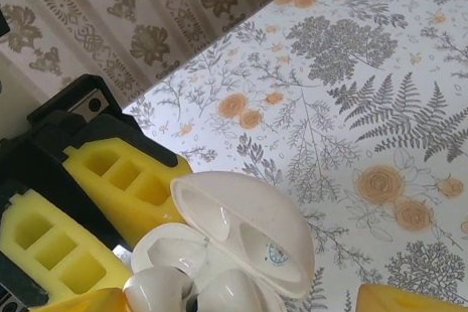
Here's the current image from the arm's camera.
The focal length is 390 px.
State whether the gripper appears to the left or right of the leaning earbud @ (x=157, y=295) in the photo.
Right

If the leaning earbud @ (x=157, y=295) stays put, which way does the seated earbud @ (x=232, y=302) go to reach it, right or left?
Left

